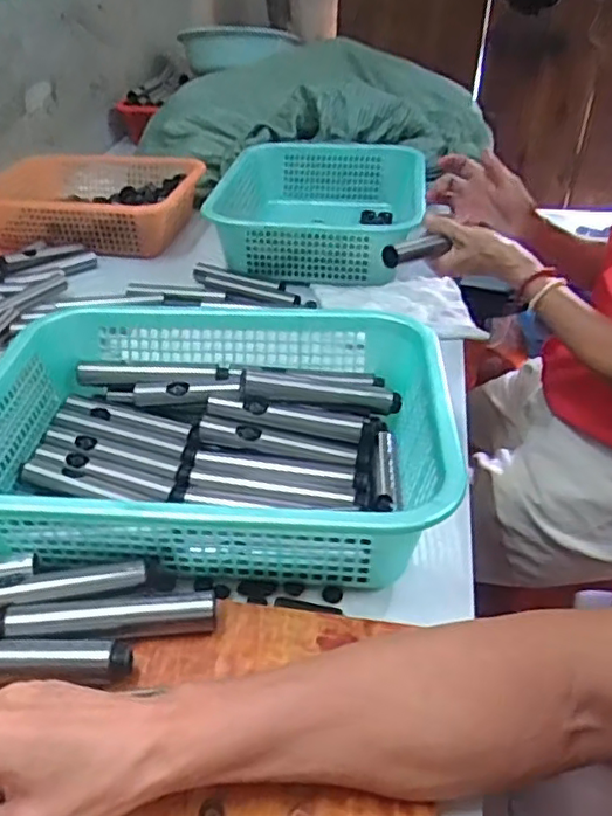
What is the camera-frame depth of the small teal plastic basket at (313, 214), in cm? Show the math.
Opposite edges: (201, 210), (425, 215)
Physical size across the line of sight: about 34.9 cm
Size in pixels = sqrt((425 - 201)^2 + (215 - 210)^2) = 224 px
Focal length: about 710 px
Distance = focal length * physical size / size in pixels = 710 * 34.9 / 224 = 110.6 cm
